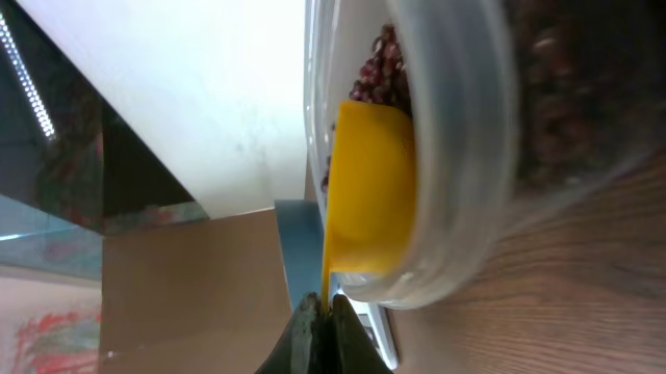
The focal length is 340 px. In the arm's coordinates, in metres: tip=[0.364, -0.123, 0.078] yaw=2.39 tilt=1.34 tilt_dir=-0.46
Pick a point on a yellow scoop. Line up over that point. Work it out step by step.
Yellow scoop: pixel (370, 208)
Where the gripper would land: (599, 250)
Error right in the picture ≈ -0.019 m
Error up in the picture ≈ 0.018 m
Picture right, in the arm's axes = (cos(yaw), sin(yaw)) = (cos(2.39), sin(2.39)) = (-0.731, 0.683)
Picture up, in the arm's axes = (-sin(yaw), cos(yaw)) = (-0.683, -0.731)
Move = error right × picture right + error up × picture up = -0.019 × (-0.731, 0.683) + 0.018 × (-0.683, -0.731) = (0.002, -0.026) m
Target = tip + move = (0.364, -0.123) + (0.002, -0.026) = (0.366, -0.149) m
Distance to move = √(0.002² + (-0.026)²) = 0.026 m
Lined up already (within 0.02 m)? 0.026 ≥ 0.02, so no
